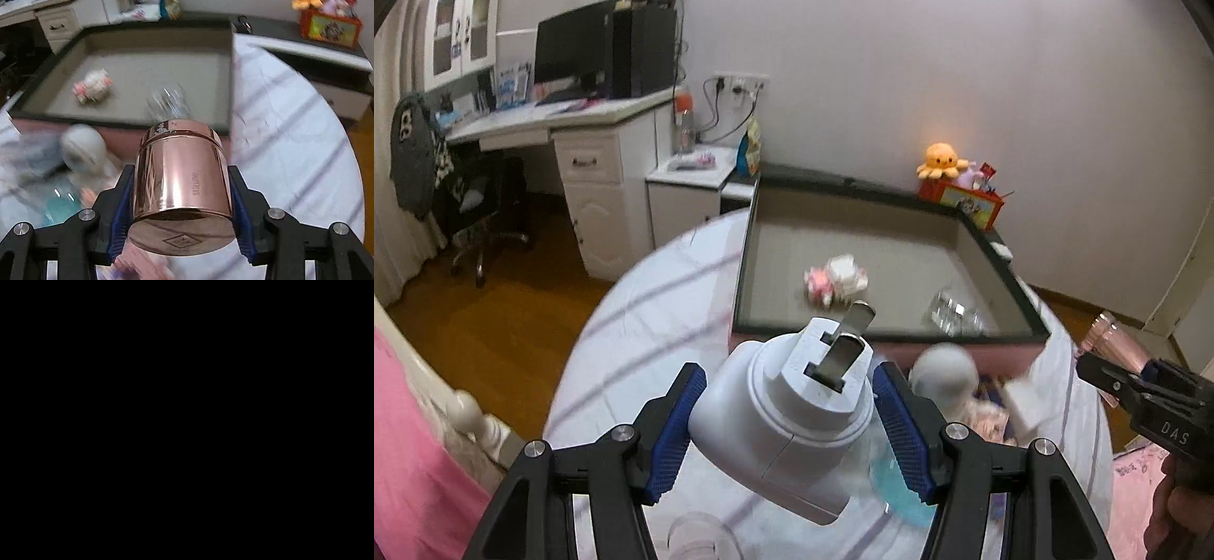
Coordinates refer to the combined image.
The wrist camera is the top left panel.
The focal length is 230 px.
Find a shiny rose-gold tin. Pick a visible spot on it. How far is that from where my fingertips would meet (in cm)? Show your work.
Where the fingertips would meet: at (181, 177), depth ≈ 12.9 cm
Shiny rose-gold tin: at (184, 175), depth ≈ 8.6 cm
Forward = object depth − fingertip depth = 8.6 − 12.9 = -4.3 cm
Right of the fingertips ≈ 0.1 cm
Down from the fingertips ≈ -1.3 cm
Distance = √(forward² + right² + down²) = √((-4.3)² + 0.1² + (-1.3)²) = 4.5 cm
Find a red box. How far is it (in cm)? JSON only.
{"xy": [331, 27], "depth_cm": 89.4}
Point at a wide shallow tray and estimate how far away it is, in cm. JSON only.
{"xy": [117, 122], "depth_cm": 20.2}
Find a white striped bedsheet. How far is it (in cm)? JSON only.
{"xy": [277, 157], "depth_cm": 21.9}
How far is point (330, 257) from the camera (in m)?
0.052
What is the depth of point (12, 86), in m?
1.628
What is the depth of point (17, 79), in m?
1.652
